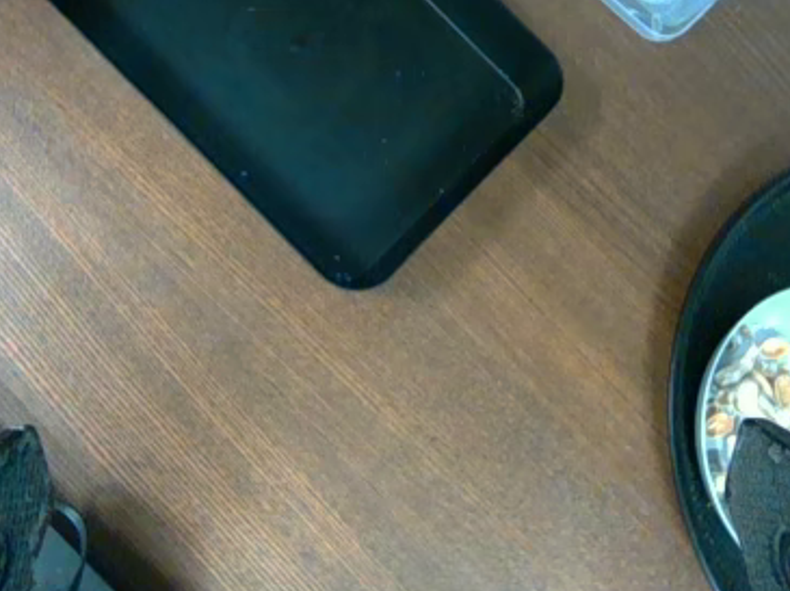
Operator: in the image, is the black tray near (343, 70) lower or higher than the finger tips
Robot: higher
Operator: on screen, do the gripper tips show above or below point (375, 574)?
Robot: above
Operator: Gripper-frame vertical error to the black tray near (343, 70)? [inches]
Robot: 1.4 in down
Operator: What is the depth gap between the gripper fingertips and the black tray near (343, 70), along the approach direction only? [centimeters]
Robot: roughly 34.5 cm
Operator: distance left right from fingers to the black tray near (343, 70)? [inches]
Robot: 1.2 in to the left
